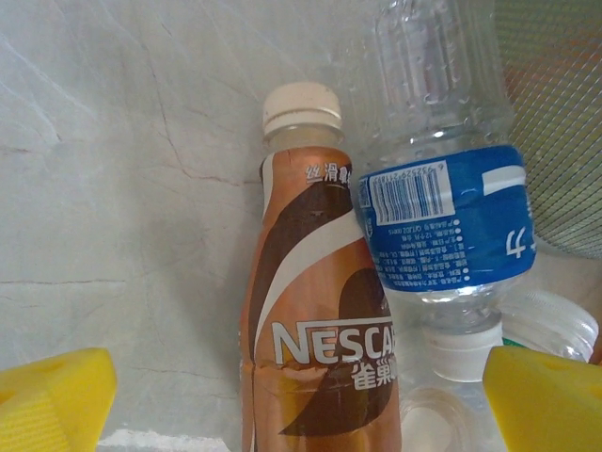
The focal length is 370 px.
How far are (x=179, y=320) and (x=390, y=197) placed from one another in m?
0.10

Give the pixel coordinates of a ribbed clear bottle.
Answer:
(442, 122)

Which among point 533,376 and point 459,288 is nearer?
point 533,376

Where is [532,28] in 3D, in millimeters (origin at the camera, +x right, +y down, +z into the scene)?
(90, -75, 138)

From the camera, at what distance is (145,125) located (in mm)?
149

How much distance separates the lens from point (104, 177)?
14.3 centimetres

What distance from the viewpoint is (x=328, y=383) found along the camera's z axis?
109 millimetres

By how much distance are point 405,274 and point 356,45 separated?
0.382 feet

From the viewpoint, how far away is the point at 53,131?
13.8cm

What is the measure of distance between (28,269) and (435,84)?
0.16 metres

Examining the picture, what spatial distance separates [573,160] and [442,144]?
2.27 inches

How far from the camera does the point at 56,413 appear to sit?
7.2 centimetres

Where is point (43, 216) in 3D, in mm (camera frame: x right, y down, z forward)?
(-94, -4, 136)

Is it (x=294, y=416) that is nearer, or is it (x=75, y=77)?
(x=294, y=416)

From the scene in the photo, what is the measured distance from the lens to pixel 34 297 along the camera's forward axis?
13.4 cm

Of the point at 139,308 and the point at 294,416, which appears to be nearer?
the point at 294,416

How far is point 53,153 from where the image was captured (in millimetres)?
138

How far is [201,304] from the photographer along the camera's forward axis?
15.3cm
